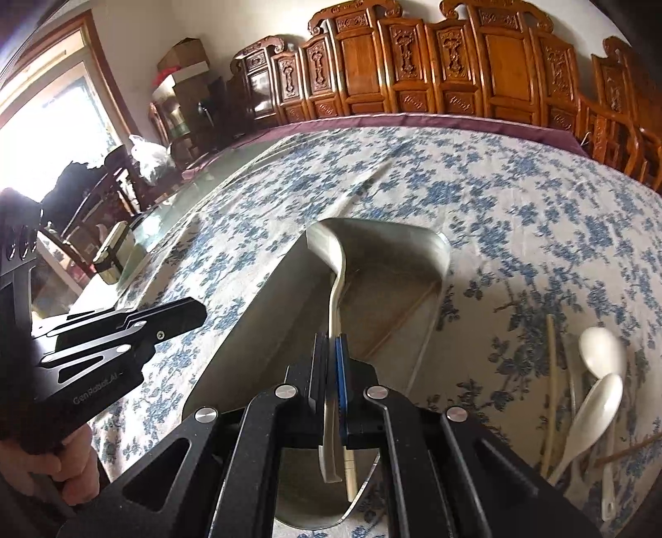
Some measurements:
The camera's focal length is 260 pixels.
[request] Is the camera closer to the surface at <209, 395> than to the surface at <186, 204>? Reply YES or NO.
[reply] YES
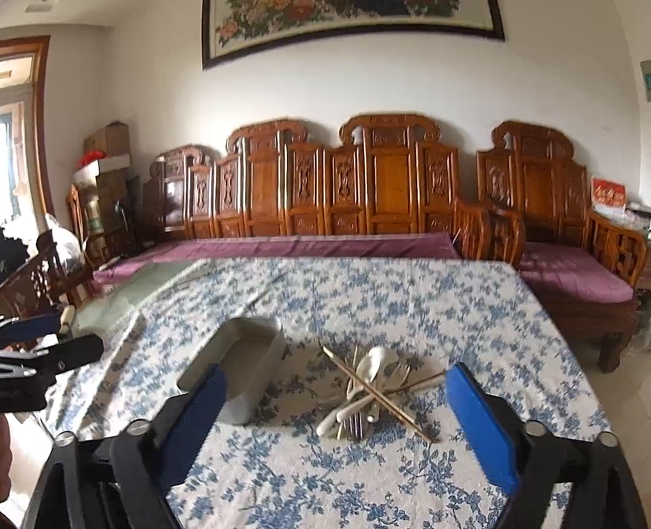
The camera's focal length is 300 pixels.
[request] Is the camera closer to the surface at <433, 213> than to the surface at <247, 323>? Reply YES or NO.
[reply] NO
